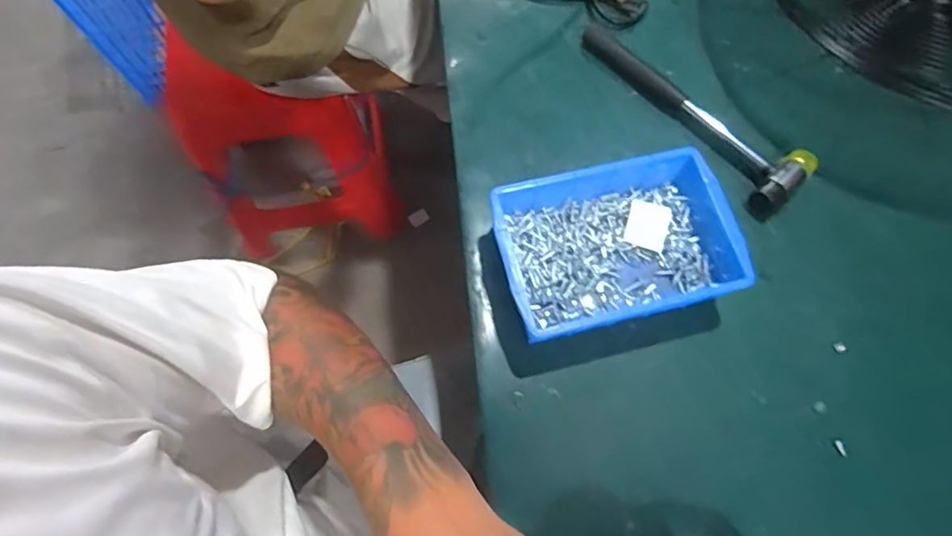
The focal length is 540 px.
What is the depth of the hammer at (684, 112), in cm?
55.9
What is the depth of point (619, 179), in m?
0.455
